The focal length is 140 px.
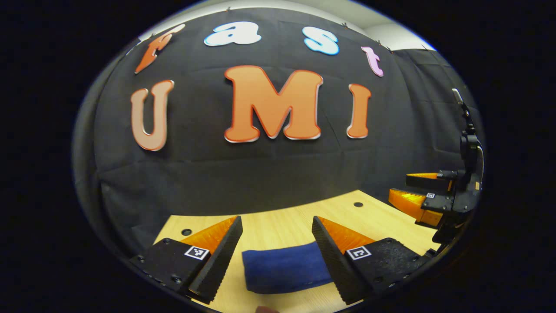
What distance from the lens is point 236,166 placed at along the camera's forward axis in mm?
489

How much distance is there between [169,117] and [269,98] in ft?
1.168

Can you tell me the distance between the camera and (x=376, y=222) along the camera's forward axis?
439mm

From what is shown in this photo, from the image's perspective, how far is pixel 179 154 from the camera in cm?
40.8

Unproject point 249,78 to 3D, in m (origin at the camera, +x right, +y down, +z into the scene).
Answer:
(-0.093, -0.296, 0.371)

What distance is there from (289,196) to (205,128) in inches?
18.94

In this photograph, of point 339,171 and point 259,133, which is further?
point 339,171

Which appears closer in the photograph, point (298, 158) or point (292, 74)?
point (292, 74)

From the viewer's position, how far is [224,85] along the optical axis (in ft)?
1.202

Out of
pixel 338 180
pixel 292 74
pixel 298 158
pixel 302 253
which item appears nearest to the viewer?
pixel 302 253

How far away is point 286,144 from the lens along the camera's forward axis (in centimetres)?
50.5

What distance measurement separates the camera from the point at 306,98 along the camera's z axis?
445 mm

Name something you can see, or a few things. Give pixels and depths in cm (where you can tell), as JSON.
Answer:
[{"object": "dark blue jeans", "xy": [284, 268]}, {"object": "light wooden table", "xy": [278, 228], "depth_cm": 46.6}]

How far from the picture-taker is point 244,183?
0.530 metres

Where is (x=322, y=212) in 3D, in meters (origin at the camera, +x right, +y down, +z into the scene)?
(0.201, 0.276, 0.569)

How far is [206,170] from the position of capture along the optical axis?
463mm

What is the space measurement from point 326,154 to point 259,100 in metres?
0.378

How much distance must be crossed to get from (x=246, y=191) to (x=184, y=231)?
34.4cm
